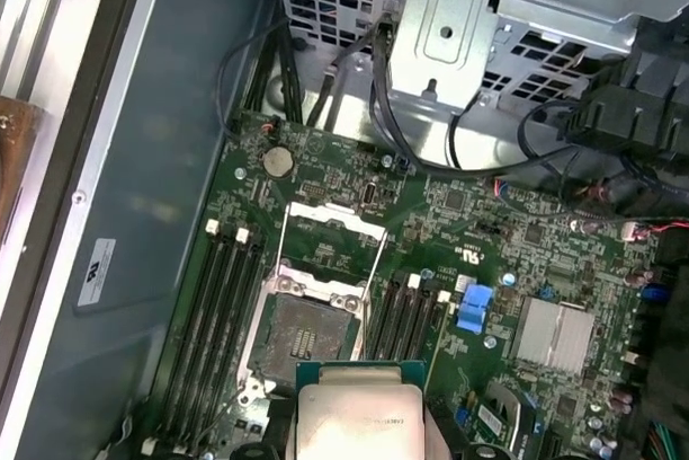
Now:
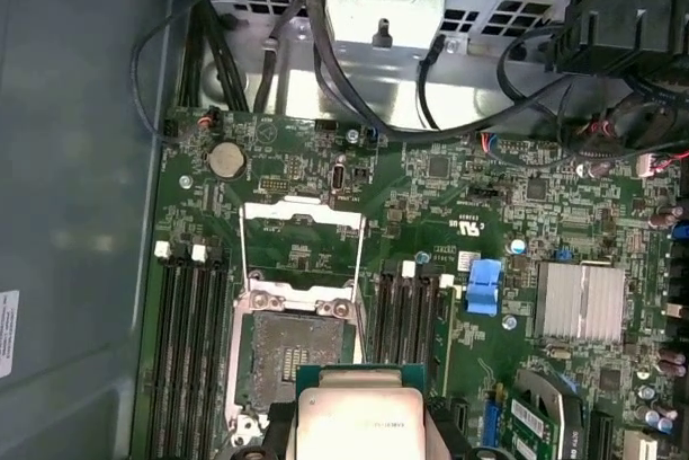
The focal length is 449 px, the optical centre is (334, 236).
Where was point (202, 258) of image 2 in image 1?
[243, 240]
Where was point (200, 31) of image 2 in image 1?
[275, 47]
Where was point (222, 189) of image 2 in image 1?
[269, 185]
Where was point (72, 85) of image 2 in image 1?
[182, 87]
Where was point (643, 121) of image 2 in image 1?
[634, 193]
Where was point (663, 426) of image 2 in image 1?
[604, 453]
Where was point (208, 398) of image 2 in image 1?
[225, 358]
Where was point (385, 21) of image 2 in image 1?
[434, 81]
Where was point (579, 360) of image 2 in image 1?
[543, 385]
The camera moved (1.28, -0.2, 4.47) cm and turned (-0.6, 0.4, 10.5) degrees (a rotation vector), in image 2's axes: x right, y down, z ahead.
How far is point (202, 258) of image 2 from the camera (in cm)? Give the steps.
In image 1: (243, 240)
Lens distortion: small
With the camera's turn undone = (243, 240) rotated by (0.6, -0.4, -10.5) degrees = (242, 252)
Disparity in x = 242 − 202 = 40 px
Pixels from centre = 242 − 334 = -92 px
Depth = (focal length × move right − pixels from centre × move ahead) / disparity = (449 × 1.28 − (-92) × 4.47) / 40 = (574.72 − (-411.24)) / 40 = 985.96 / 40 = 24.6 cm
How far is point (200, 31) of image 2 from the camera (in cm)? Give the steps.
In image 1: (275, 47)
Lens distortion: small
With the camera's turn undone = (275, 47) rotated by (0.6, -0.4, -10.5) degrees = (237, 56)
Disparity in x = 237 − 200 = 37 px
Pixels from centre = 237 − 334 = -97 px
Depth = (focal length × move right − pixels from centre × move ahead) / disparity = (449 × 1.28 − (-97) × 4.47) / 37 = (574.72 − (-433.59)) / 37 = 1008.31 / 37 = 27.3 cm
